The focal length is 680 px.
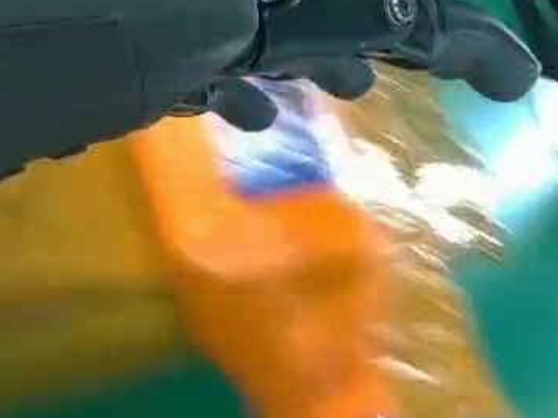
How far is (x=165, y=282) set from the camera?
0.936 ft

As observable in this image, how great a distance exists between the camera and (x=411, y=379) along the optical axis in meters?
0.363

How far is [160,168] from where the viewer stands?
296 millimetres

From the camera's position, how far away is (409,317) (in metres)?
0.387

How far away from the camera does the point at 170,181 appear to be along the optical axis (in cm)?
29.6

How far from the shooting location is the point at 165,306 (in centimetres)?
28.0

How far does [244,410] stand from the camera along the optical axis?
28.6 cm
